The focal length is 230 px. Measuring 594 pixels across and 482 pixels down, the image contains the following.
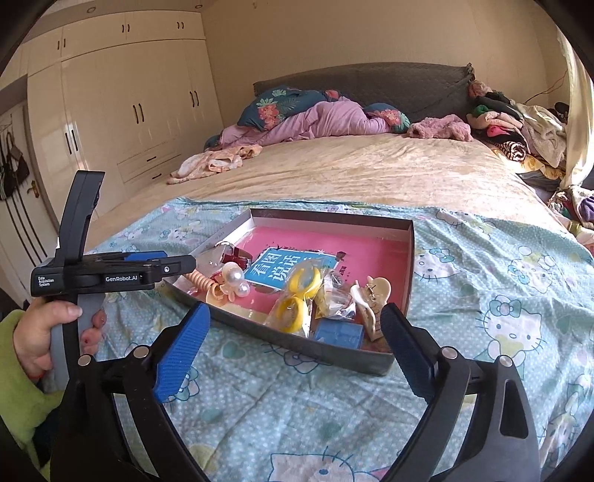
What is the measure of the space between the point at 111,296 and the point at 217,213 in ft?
1.071

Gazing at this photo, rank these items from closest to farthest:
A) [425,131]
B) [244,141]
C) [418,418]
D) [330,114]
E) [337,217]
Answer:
[418,418]
[337,217]
[425,131]
[330,114]
[244,141]

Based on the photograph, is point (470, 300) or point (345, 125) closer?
point (470, 300)

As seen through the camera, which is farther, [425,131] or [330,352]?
[425,131]

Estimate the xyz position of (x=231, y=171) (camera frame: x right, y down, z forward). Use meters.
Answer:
(-0.287, -0.326, 0.961)

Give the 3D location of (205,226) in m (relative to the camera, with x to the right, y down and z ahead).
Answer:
(-0.203, -0.039, 0.491)

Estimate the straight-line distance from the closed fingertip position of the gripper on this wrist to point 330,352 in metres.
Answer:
0.077

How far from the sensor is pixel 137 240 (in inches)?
19.77

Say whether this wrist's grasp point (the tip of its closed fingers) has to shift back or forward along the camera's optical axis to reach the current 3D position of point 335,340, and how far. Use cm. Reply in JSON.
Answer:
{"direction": "forward", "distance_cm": 5.4}

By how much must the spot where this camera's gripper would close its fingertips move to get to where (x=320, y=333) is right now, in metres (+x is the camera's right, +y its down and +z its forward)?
(0.021, 0.042, 0.059)

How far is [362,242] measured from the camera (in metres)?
0.342

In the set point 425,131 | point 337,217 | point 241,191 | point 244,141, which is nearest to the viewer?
point 337,217

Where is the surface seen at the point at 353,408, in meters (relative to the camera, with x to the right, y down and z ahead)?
(0.050, 0.140, 0.152)

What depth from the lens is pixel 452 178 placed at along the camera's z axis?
21.01 inches

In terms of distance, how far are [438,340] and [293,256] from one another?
0.229m

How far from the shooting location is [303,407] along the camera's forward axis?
162 mm

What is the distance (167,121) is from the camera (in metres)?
1.963

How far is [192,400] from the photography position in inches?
6.69

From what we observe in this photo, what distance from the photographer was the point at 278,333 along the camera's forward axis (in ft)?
0.625

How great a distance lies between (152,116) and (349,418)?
2.696 metres

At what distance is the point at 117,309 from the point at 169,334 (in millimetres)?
327

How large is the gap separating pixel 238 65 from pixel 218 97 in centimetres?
56.8

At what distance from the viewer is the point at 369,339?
0.198 metres

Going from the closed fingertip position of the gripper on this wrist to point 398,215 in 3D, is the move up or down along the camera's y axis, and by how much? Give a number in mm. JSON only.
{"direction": "up", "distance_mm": 89}

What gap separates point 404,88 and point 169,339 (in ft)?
6.849

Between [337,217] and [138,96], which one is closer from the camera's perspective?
[337,217]

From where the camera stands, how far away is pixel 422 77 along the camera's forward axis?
127.0cm
